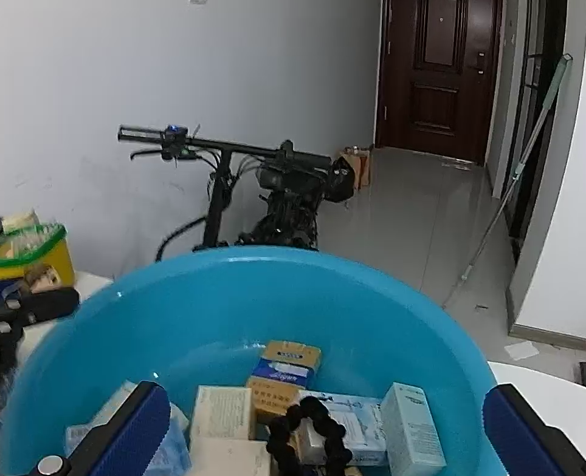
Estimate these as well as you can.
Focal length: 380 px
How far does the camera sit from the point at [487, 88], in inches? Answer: 126.3
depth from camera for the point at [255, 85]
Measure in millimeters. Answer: 1568
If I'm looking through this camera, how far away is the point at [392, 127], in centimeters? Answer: 384.0
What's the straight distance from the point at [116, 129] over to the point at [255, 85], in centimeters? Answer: 80.4
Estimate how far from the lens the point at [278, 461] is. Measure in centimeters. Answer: 20.3
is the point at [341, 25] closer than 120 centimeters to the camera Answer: No.
